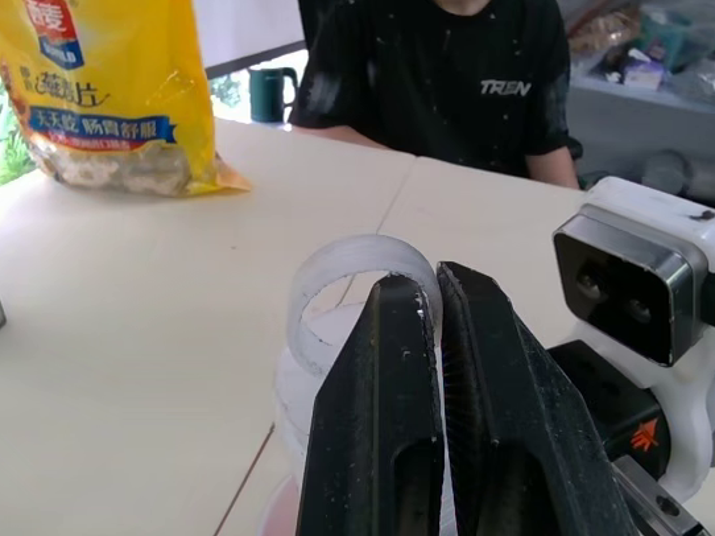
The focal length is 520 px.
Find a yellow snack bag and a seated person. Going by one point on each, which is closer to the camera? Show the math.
Yellow snack bag: at (85, 54), depth ≈ 40.5 cm
Seated person: at (462, 41), depth ≈ 86.7 cm
Comparison: 40.5 < 86.7
Closer: yellow snack bag
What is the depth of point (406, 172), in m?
0.644
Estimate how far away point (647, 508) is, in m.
0.136
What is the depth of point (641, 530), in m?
0.135
